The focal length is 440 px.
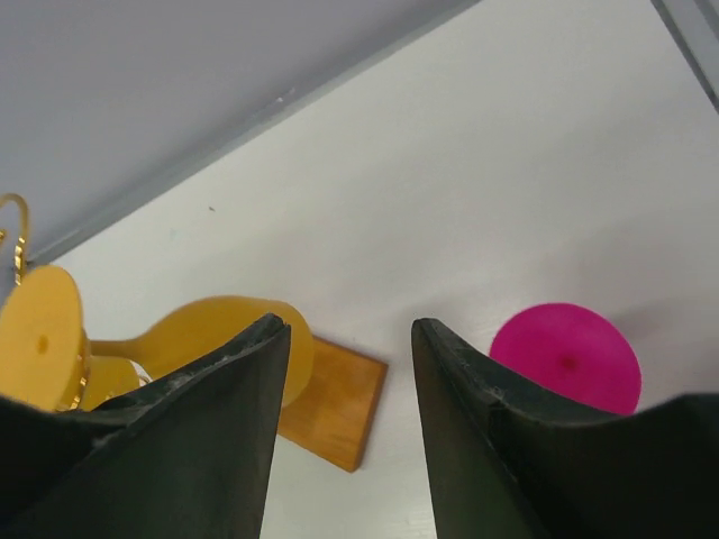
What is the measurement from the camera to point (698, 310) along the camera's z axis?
375mm

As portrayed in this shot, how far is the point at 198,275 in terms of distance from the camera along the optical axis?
2.122 ft

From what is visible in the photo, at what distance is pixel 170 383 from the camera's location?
0.273 feet

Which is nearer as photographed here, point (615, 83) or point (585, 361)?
point (585, 361)

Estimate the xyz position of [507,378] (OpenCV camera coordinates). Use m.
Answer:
(0.030, 0.023, 0.088)

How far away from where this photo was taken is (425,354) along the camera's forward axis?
12.1cm

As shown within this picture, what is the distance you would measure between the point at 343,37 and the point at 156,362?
46.4 cm

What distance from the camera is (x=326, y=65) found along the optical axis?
0.59 meters

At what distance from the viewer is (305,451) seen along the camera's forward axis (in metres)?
0.52

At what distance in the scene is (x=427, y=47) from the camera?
53.8cm

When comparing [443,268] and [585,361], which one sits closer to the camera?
[585,361]

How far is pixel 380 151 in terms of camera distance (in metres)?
0.54

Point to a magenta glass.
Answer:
[567, 355]

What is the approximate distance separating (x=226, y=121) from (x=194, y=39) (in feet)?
0.52

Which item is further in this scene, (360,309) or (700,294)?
(360,309)

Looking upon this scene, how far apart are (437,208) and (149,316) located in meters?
0.47

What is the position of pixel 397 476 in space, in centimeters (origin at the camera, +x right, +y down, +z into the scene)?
(4.3, 22.4, 46.6)

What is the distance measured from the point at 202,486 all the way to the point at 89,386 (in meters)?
0.16
